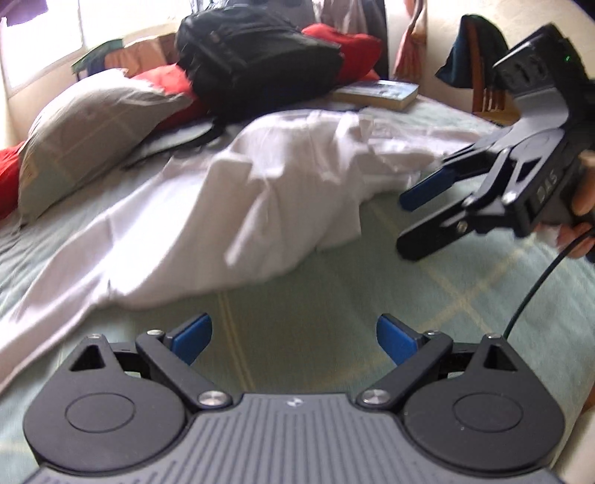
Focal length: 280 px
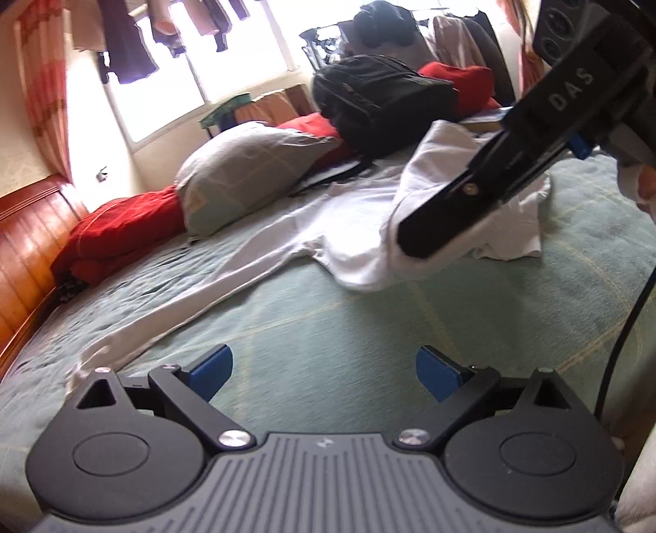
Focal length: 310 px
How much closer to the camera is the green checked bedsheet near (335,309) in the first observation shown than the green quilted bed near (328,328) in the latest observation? 74 mm
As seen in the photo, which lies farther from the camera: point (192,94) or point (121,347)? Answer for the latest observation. point (192,94)
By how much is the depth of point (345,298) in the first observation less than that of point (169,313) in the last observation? 168 mm
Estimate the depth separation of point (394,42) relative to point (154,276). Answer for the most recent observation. 914 mm
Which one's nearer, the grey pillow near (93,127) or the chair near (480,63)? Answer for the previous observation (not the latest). the grey pillow
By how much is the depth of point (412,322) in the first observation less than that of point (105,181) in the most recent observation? 1535 mm
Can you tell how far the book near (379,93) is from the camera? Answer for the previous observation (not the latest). 594 mm
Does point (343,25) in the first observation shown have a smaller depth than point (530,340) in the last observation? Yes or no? no
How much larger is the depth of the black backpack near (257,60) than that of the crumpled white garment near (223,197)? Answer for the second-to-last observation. 251 mm
